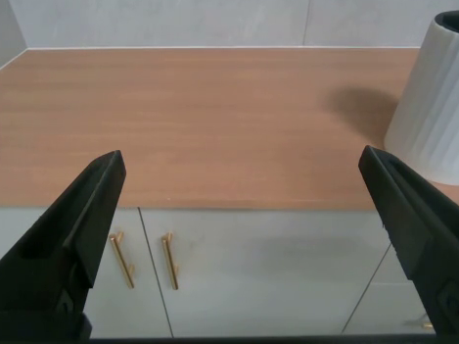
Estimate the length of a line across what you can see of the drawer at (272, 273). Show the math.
Physical span ≈ 39.7 cm
Endpoints: (158, 273), (372, 273)
Span in the image = 372 - 158 = 214 px
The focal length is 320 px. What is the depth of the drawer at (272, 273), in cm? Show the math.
Depth = focal length · physical span / span in the image = 320 · 39.7 / 214 = 59.4 cm
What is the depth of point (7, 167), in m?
0.50
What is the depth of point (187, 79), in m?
0.74
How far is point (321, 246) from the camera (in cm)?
52.4
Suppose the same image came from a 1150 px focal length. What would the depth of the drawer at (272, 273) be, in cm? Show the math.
Depth = focal length · physical span / span in the image = 1150 · 39.7 / 214 = 213.3 cm
